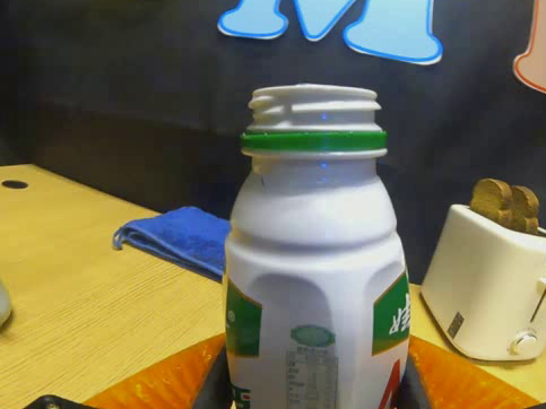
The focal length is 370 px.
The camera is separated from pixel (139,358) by 25 centimetres.
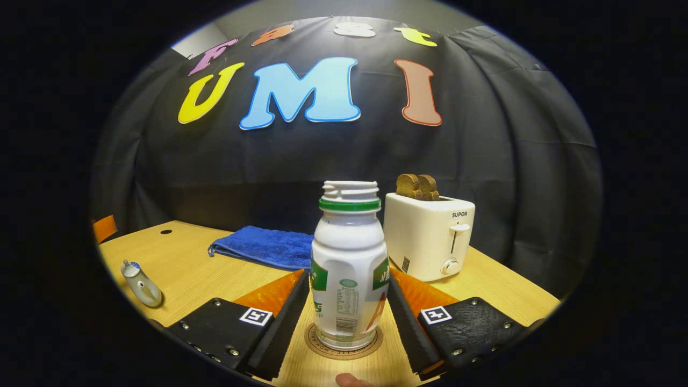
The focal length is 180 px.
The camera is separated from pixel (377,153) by 42 centimetres.
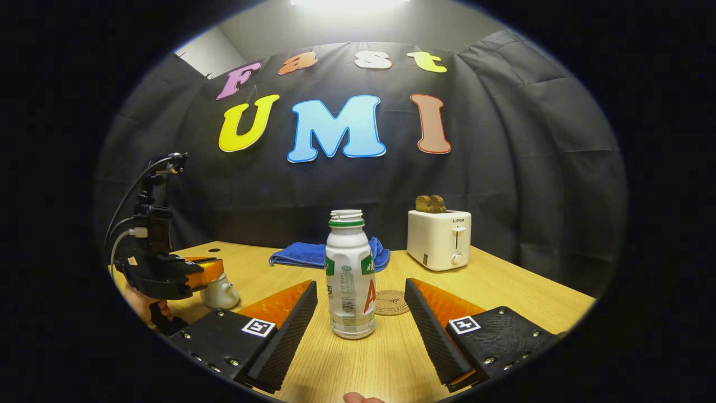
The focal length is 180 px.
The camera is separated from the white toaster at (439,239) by 38 centimetres.
